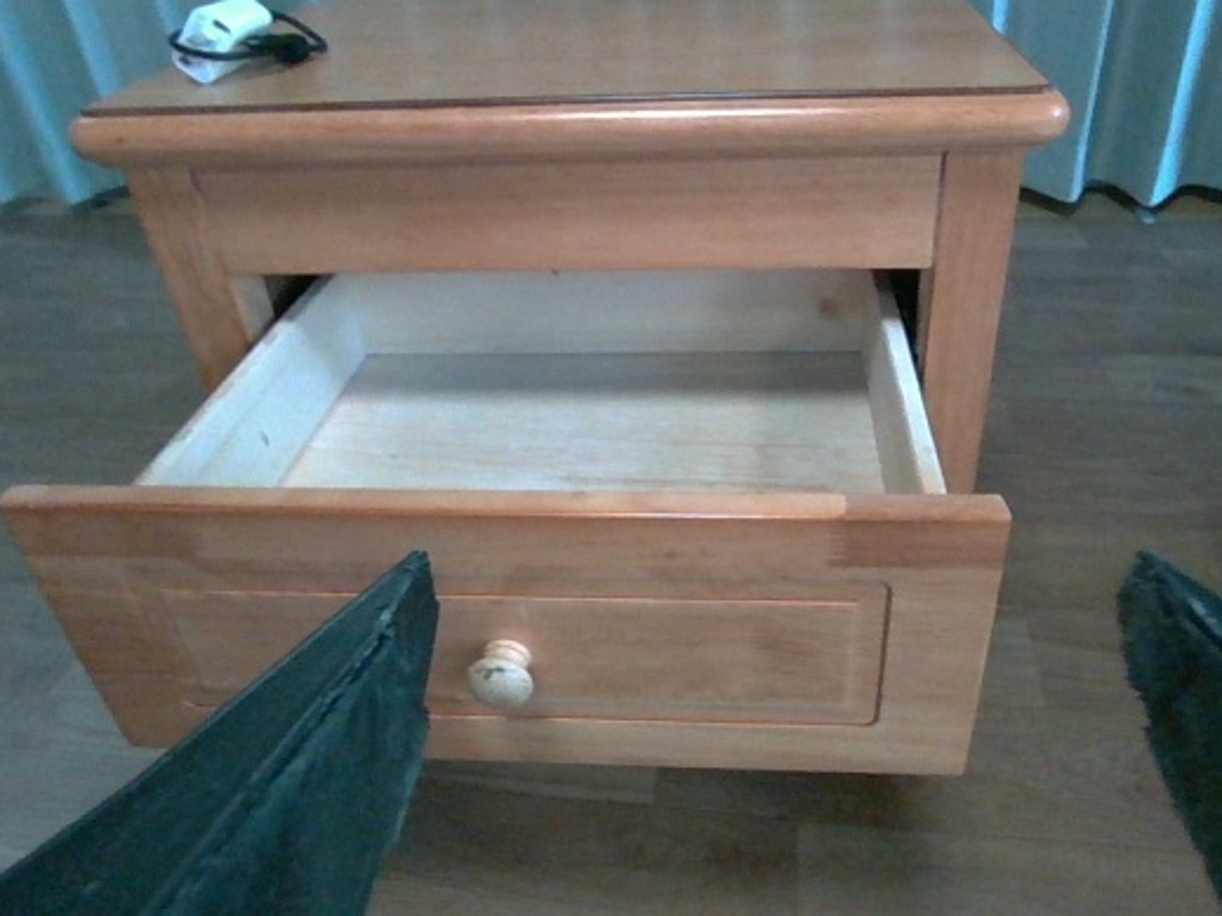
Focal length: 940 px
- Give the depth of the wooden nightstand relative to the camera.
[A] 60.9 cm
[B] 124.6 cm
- A
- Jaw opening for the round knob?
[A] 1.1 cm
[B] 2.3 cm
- B
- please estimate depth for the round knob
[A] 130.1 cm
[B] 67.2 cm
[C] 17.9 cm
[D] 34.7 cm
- D
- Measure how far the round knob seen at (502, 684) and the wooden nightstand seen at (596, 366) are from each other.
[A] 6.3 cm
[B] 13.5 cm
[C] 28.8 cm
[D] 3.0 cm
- C
